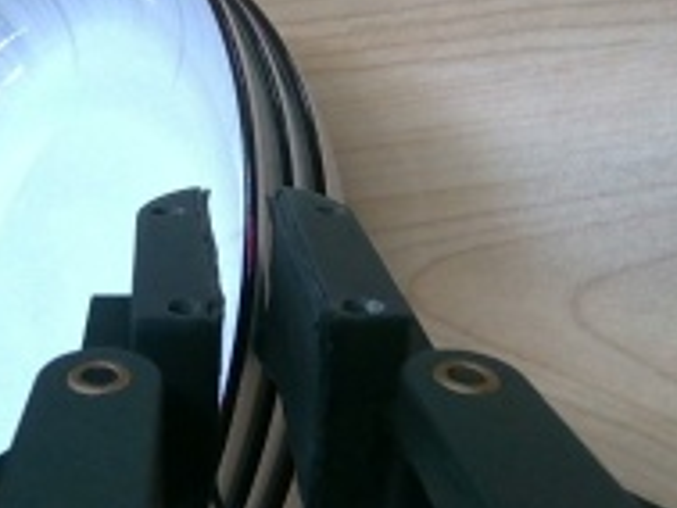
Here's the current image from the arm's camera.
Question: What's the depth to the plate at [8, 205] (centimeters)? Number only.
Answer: 21.5

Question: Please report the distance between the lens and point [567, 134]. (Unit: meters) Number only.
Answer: 0.143

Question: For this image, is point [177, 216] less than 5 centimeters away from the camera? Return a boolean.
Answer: False

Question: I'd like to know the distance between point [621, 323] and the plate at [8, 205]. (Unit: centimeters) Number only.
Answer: 16.3

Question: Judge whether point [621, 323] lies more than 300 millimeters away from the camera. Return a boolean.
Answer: False

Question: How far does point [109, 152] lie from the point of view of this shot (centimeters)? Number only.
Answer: 19.2

